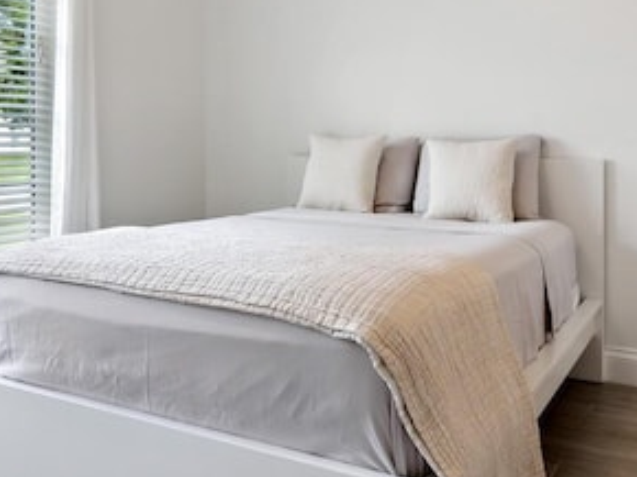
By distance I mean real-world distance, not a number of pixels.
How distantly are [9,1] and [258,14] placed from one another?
1.35 meters

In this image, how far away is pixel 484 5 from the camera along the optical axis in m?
3.20

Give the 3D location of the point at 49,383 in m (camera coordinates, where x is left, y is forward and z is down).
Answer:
(0.70, 1.91, 0.37)

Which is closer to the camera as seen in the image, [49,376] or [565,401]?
[49,376]

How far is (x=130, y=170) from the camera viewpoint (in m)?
3.59

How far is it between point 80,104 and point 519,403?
228 centimetres

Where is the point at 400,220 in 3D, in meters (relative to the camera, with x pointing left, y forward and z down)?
(-0.34, 2.96, -0.08)

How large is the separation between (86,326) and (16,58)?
5.62ft

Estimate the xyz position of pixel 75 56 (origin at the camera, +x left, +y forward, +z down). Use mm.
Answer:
(1083, 3070, -816)

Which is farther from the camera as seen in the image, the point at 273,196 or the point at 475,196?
the point at 273,196

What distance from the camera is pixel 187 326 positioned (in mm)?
1665

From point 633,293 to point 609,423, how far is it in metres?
0.64

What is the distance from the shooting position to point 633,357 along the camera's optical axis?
10.1ft

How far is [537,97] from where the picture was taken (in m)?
3.13

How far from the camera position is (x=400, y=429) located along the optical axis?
1434 millimetres

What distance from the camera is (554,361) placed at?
7.37ft

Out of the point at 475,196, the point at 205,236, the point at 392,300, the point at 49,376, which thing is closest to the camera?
the point at 392,300

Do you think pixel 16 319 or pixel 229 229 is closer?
pixel 16 319

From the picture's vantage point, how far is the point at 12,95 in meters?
2.99

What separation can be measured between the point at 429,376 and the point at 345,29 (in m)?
2.51

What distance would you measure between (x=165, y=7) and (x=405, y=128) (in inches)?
57.4

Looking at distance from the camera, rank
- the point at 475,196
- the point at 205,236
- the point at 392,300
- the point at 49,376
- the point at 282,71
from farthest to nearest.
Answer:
the point at 282,71
the point at 475,196
the point at 205,236
the point at 49,376
the point at 392,300

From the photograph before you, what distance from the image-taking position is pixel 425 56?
3372 mm
